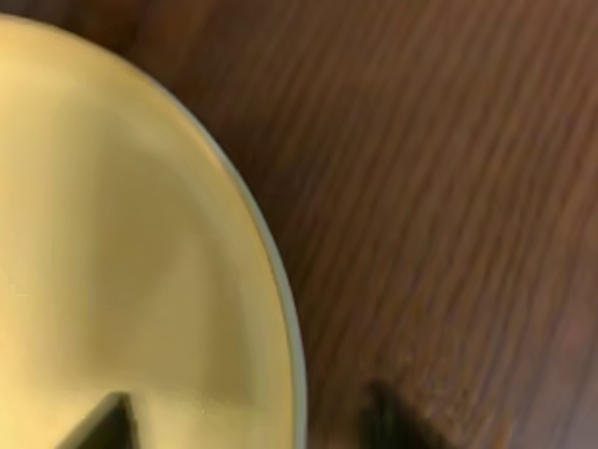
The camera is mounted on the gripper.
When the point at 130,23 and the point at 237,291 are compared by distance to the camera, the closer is the point at 237,291.
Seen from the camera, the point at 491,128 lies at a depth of 6.1in.
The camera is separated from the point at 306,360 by 6.1in.
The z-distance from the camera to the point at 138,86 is 6.0in.
